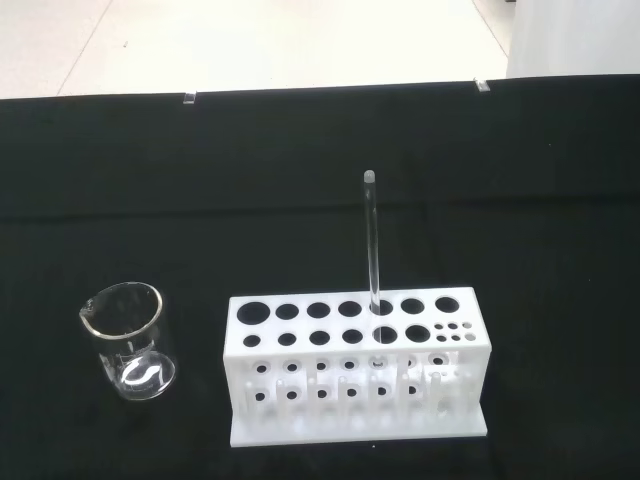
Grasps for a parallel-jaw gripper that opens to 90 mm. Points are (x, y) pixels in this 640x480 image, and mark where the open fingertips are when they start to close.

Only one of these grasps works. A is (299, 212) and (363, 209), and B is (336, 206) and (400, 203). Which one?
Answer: B

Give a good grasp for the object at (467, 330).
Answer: [[356, 195], [359, 221]]

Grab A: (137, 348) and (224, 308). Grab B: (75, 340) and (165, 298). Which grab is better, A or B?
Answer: B

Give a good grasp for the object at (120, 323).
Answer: [[78, 348], [177, 312]]

